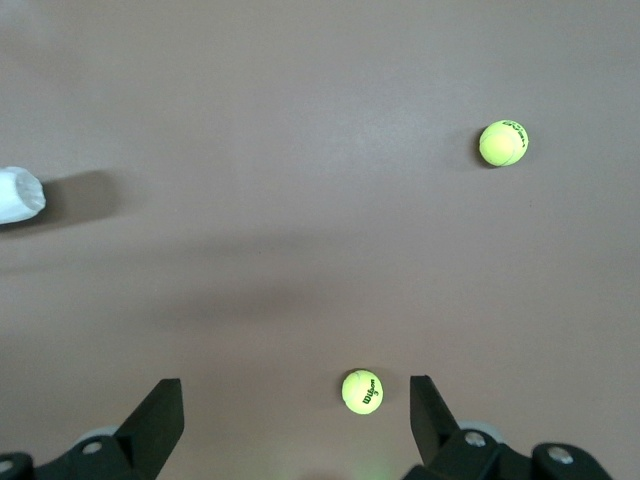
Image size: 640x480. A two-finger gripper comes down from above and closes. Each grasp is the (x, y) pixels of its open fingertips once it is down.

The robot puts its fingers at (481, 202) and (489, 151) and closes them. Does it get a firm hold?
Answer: No

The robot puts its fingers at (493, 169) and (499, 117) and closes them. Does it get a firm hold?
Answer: Yes

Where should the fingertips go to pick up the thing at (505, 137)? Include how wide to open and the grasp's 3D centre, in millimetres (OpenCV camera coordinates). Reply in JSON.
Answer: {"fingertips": [[496, 115], [503, 172]], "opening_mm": 85, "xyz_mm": [266, -146, 575]}

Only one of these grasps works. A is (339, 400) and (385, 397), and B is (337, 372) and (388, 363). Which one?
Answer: A

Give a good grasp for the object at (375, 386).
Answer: [[336, 392], [387, 385]]

